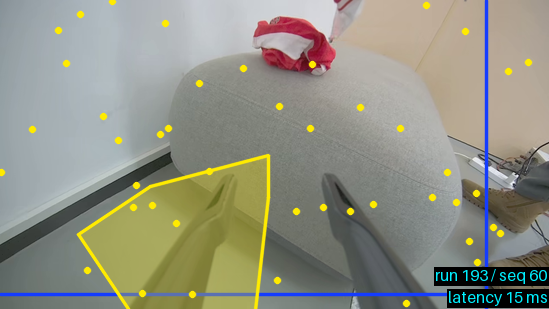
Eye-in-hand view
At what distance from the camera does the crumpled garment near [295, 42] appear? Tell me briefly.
The estimated depth of the crumpled garment near [295, 42] from the camera is 0.351 metres.
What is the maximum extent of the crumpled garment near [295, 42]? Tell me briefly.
The longest side of the crumpled garment near [295, 42] is approximately 0.161 metres.
